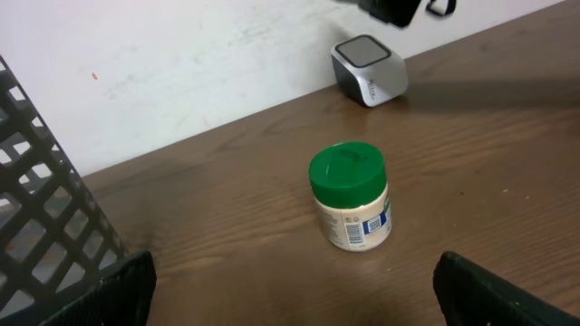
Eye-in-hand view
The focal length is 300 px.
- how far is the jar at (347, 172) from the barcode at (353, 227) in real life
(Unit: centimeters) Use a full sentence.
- The distance separating the barcode at (353, 227) and the jar at (347, 172) is roughly 5.0 cm.
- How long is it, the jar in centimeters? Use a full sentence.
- The maximum extent of the jar is roughly 10.0 cm.
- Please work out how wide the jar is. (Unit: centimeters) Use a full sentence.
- The jar has a width of 6.1 cm.
